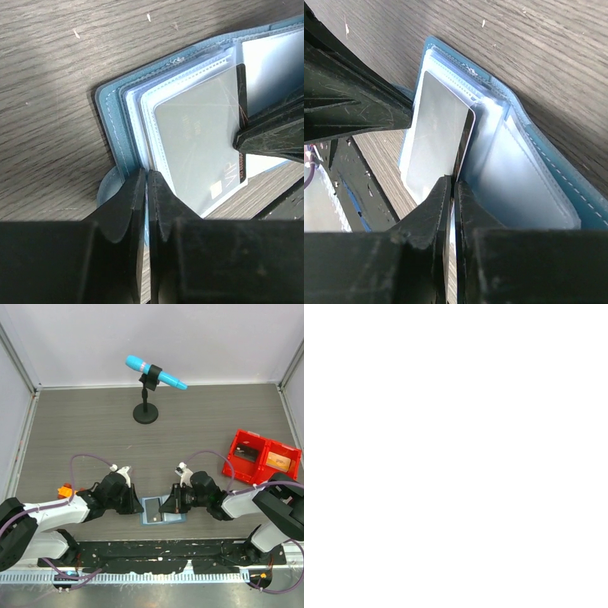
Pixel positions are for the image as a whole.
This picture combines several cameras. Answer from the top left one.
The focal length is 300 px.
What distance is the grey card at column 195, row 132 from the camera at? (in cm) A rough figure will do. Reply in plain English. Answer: 15 cm, roughly.
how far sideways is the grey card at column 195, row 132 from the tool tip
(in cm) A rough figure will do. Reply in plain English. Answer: Close to 3 cm to the right.
